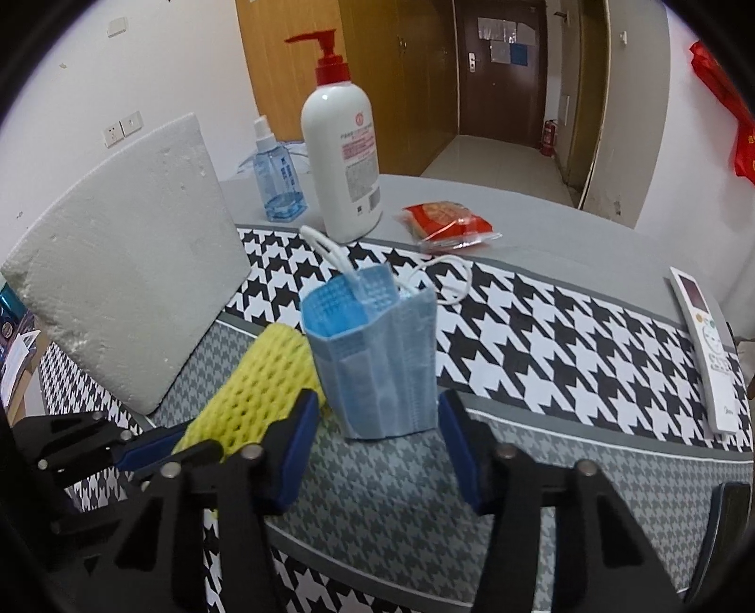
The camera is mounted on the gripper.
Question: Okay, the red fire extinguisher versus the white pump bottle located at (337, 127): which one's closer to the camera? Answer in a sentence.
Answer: From the camera's viewpoint, the closer of the red fire extinguisher and the white pump bottle located at (337, 127) is the white pump bottle.

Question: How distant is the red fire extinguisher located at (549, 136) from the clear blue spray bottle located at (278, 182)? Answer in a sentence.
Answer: The distance from the clear blue spray bottle located at (278, 182) to the red fire extinguisher located at (549, 136) is 342.3 centimeters.

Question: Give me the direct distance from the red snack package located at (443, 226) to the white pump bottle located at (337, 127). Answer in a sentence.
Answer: The distance from the red snack package located at (443, 226) to the white pump bottle located at (337, 127) is 11.9 centimeters.

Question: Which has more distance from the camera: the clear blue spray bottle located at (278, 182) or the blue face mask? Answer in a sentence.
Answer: Of the blue face mask and the clear blue spray bottle located at (278, 182), the one farther from the camera is the clear blue spray bottle.

